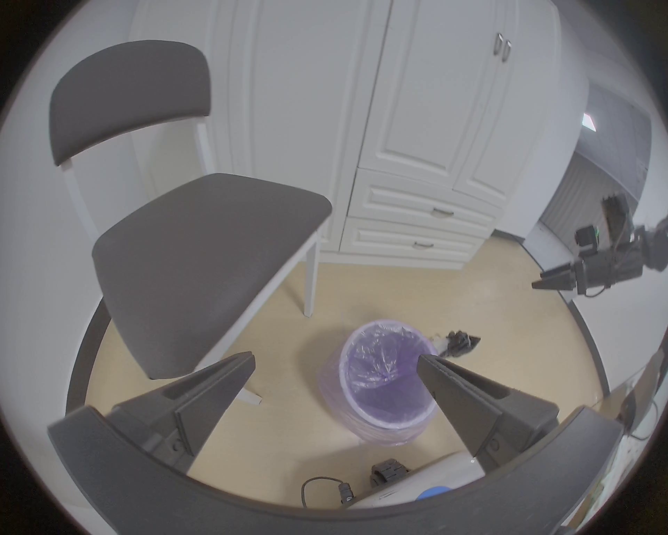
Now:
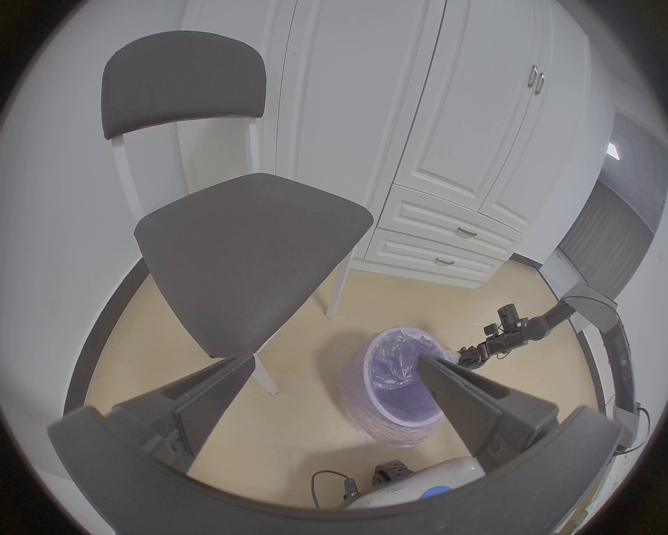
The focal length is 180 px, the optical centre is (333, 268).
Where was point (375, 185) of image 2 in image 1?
[339, 172]
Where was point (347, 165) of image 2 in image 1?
[306, 155]
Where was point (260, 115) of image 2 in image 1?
[207, 113]
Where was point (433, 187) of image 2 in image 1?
[401, 168]
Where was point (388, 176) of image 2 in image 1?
[352, 160]
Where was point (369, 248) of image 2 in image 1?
[342, 239]
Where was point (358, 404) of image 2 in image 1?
[340, 408]
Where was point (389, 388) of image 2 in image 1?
[373, 387]
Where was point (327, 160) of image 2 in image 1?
[284, 151]
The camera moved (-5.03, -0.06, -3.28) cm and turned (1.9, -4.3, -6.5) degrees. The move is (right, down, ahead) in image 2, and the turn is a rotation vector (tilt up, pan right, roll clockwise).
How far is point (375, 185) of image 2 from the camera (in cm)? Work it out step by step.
Same point in image 1: (339, 172)
Lens distortion: too large to triangulate
Depth ≈ 58.0 cm
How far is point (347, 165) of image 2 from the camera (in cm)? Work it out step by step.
Same point in image 1: (306, 155)
Lens distortion: too large to triangulate
Depth ≈ 53.9 cm
